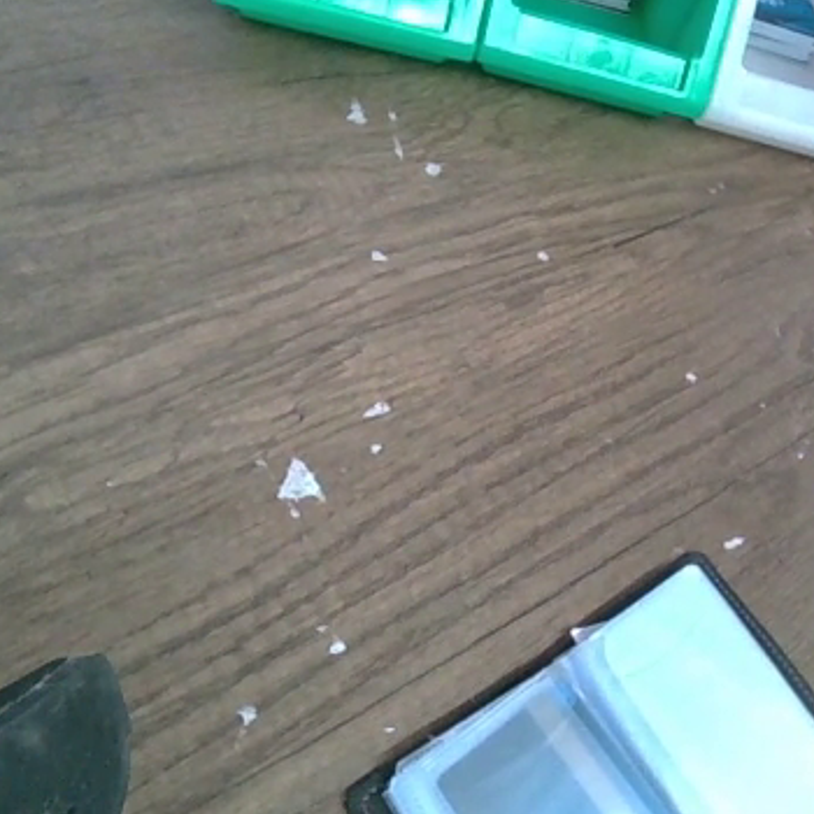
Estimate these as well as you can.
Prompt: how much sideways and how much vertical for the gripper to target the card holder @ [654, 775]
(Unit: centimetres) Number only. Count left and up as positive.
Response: [-3.5, -16.4]

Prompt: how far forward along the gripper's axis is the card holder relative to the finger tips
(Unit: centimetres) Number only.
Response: 13.6

